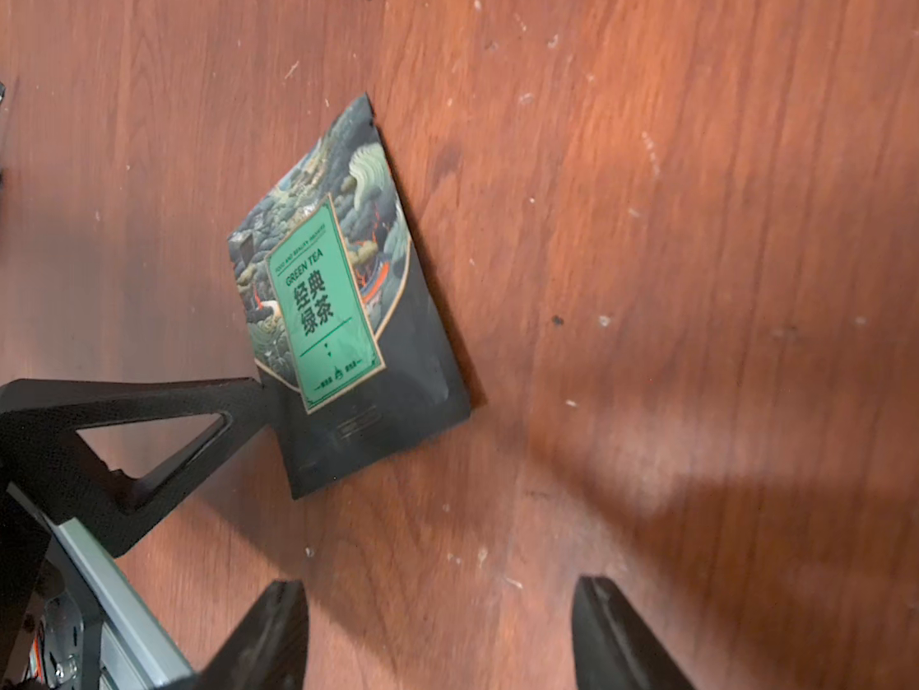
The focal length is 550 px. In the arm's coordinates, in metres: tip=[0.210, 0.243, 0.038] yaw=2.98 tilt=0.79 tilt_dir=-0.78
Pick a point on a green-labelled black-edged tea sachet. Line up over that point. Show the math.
Green-labelled black-edged tea sachet: pixel (350, 347)
Where the gripper would land: (543, 543)
Gap right in the picture ≈ -0.063 m
Gap up in the picture ≈ 0.035 m
Picture right, in the arm's axes = (cos(yaw), sin(yaw)) = (cos(2.98), sin(2.98)) = (-0.987, 0.161)
Picture up, in the arm's axes = (-sin(yaw), cos(yaw)) = (-0.161, -0.987)
Move = gap right · picture right + gap up · picture up = -0.063 · (-0.987, 0.161) + 0.035 · (-0.161, -0.987) = (0.057, -0.045) m
Goal = tip + move = (0.210, 0.243) + (0.057, -0.045) = (0.267, 0.198) m
Length of the move = √(0.057² + (-0.045)²) = 0.073 m
Lined up before moving (within 0.02 m)? 0.073 ≥ 0.02, so no
